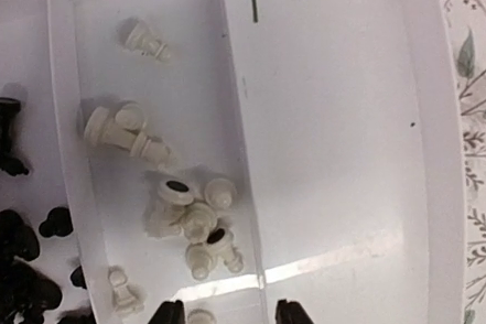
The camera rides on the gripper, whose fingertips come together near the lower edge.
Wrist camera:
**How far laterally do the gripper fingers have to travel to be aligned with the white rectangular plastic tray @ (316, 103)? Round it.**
Something like 4cm to the right.

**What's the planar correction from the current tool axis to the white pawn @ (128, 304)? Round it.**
The sideways and vertical offset from the gripper's axis to the white pawn @ (128, 304) is 5cm to the left and 7cm down.

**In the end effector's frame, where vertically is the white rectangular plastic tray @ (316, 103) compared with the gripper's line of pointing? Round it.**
Approximately 2cm up.

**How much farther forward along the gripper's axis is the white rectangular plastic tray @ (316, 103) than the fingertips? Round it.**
The white rectangular plastic tray @ (316, 103) is 11cm ahead.

